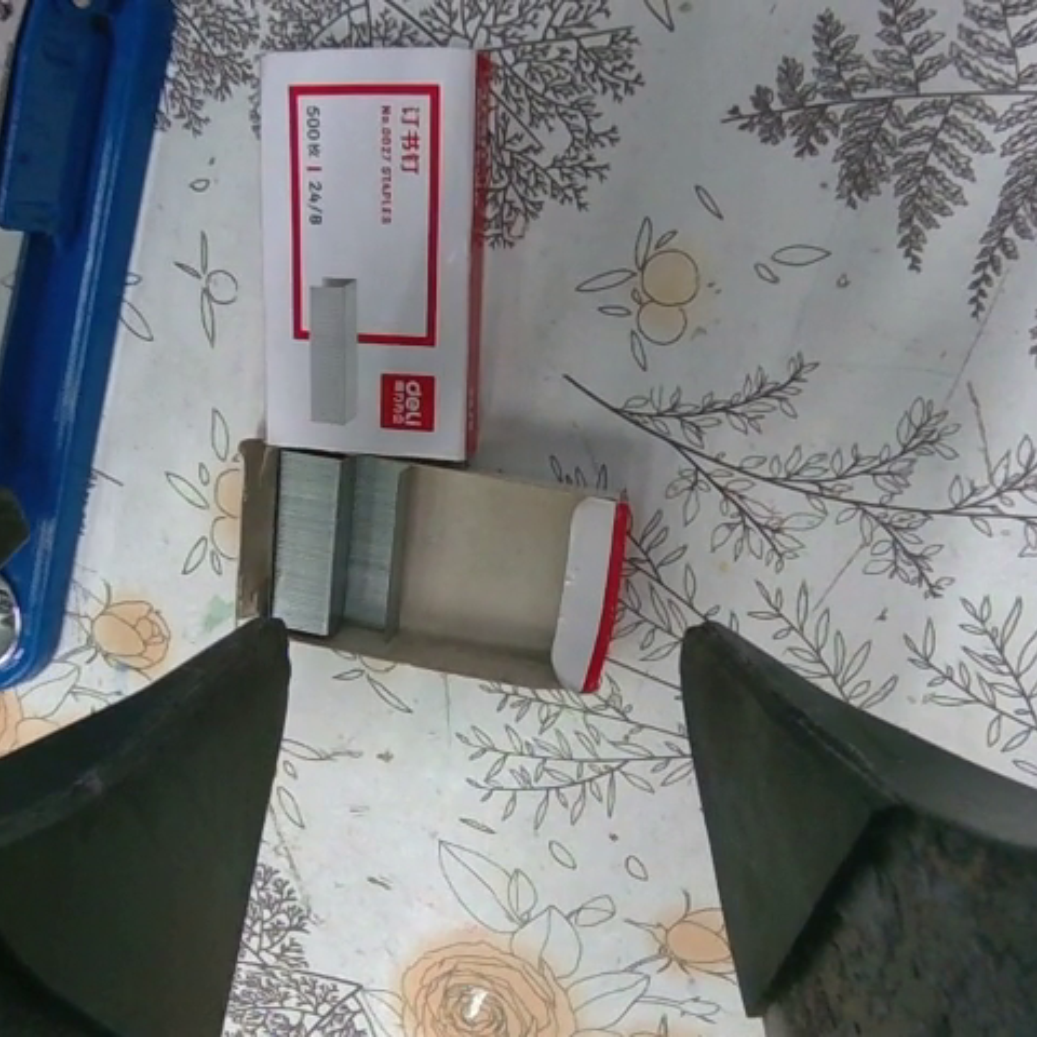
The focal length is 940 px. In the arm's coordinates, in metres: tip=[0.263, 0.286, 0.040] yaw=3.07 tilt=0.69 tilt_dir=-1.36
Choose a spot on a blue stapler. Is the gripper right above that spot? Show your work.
Blue stapler: at (37, 81)
Going straight down, the gripper lands at: (522, 589)
Error right in the image ≈ -0.078 m
Error up in the image ≈ 0.091 m
Image right, in the arm's axes = (cos(yaw), sin(yaw)) = (cos(3.07), sin(3.07)) = (-0.997, 0.072)
Image up, in the arm's axes = (-sin(yaw), cos(yaw)) = (-0.072, -0.997)
Move = error right × image right + error up × image up = -0.078 × (-0.997, 0.072) + 0.091 × (-0.072, -0.997) = (0.071, -0.096) m
Target = tip + move = (0.263, 0.286) + (0.071, -0.096) = (0.334, 0.190) m
Length of the move = √(0.071² + (-0.096)²) = 0.119 m
Lined up (within 0.02 m)? 0.119 ≥ 0.02, so no
